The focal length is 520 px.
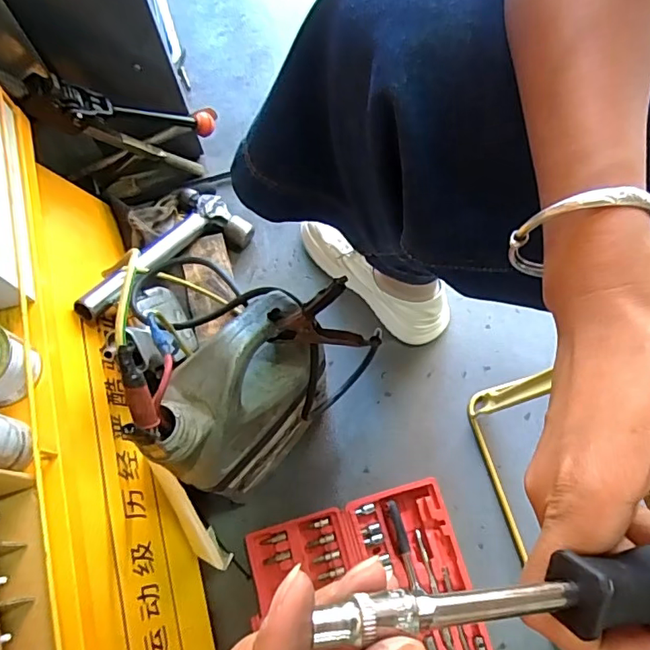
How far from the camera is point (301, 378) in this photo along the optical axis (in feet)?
1.784

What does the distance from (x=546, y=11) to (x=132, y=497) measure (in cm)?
60.0

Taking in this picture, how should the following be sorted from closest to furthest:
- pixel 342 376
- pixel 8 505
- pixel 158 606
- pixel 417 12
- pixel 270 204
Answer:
pixel 417 12 < pixel 8 505 < pixel 270 204 < pixel 158 606 < pixel 342 376

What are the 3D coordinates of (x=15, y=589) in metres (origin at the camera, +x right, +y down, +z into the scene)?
(-0.239, 0.207, 0.408)

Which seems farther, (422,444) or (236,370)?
(422,444)

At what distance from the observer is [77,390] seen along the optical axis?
1.991 feet

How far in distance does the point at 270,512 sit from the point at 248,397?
0.239 m

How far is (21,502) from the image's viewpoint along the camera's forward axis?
0.442m

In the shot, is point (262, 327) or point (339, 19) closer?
point (339, 19)

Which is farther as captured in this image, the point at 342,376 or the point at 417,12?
the point at 342,376

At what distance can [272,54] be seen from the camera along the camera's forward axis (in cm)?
99.9

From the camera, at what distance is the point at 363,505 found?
26.09 inches

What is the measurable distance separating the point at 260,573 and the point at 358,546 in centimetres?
13.2

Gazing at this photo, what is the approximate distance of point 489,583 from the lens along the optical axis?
2.113 feet

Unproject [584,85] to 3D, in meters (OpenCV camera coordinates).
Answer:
(0.106, -0.097, 0.212)

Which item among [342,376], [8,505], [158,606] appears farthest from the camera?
[342,376]

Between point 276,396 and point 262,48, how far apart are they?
0.750 meters

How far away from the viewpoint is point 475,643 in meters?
0.602

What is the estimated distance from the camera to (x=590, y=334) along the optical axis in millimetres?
191

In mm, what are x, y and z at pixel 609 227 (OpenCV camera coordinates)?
(109, -37, 194)

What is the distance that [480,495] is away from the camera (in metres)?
0.684

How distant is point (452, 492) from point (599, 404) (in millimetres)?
567

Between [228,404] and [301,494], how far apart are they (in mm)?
267
